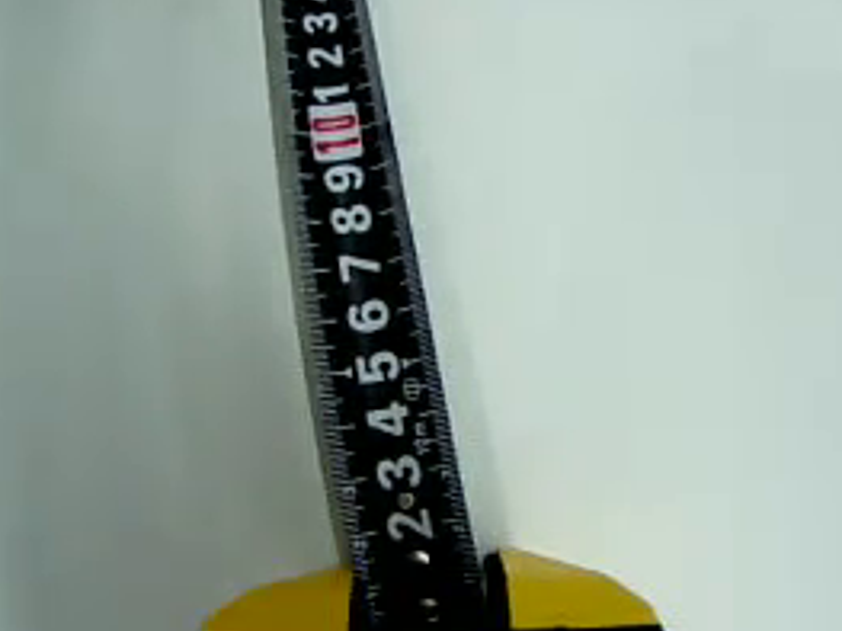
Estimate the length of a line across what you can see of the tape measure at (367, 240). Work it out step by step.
Actual span: about 2.3 cm
Endpoints: (293, 255), (409, 232)
Span in the image = sqrt((409 - 293)^2 + (255 - 232)^2) = 118 px
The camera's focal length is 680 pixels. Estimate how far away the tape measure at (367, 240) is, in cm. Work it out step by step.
Distance = focal length * actual span / span in the image = 680 * 2.3 / 118 = 13.3 cm
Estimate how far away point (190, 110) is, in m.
0.155
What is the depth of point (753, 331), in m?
0.136
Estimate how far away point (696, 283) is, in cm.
14.0
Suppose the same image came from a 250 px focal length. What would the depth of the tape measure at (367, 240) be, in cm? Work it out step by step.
Distance = focal length * actual span / span in the image = 250 * 2.3 / 118 = 4.9 cm
